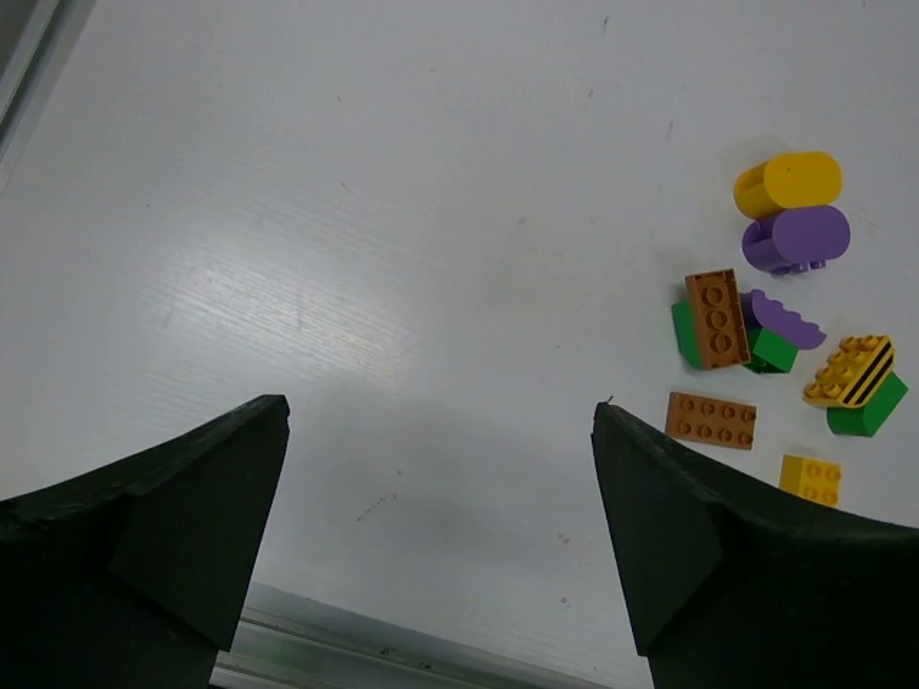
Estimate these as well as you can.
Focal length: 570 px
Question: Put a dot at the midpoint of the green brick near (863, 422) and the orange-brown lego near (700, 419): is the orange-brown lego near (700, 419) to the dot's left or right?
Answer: Left.

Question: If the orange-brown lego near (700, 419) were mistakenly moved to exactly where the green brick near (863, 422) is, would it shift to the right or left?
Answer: Right.

